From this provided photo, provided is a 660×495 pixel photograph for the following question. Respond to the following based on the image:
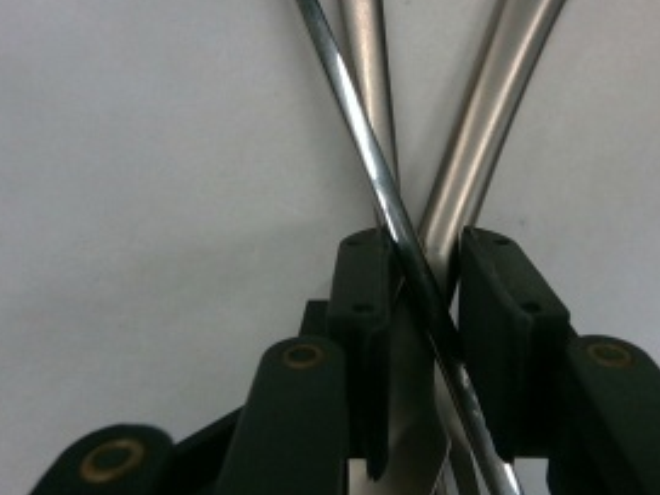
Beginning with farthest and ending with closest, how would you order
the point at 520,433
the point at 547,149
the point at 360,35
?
1. the point at 547,149
2. the point at 360,35
3. the point at 520,433

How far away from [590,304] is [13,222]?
0.13 m

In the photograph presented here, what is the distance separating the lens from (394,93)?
0.11 meters

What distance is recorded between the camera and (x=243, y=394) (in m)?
0.12

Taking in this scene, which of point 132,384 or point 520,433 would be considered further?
point 132,384

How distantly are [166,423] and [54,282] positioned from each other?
3.6cm

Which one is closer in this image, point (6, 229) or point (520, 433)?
point (520, 433)

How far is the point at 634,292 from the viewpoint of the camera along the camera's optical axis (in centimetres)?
12.3

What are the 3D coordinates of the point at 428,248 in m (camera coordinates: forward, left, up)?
(0.097, -0.018, 0.000)

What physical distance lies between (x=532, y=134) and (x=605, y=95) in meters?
0.02

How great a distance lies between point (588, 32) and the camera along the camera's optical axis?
120 millimetres

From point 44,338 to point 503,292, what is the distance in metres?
0.09

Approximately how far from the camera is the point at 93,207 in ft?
0.36

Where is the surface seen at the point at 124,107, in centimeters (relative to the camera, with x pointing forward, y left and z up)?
(11.1, 4.2, 2.9)

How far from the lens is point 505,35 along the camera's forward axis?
0.374 feet

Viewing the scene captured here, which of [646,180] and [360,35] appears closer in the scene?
[360,35]

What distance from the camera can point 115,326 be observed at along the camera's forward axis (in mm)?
112

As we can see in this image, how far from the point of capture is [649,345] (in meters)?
0.12

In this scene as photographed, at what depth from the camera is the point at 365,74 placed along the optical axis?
10.1cm

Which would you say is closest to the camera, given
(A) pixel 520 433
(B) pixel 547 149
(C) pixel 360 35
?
(A) pixel 520 433

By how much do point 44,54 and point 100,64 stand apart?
10 millimetres

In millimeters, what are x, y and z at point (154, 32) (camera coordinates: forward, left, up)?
(111, 36, 44)

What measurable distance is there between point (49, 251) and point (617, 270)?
12.6 centimetres
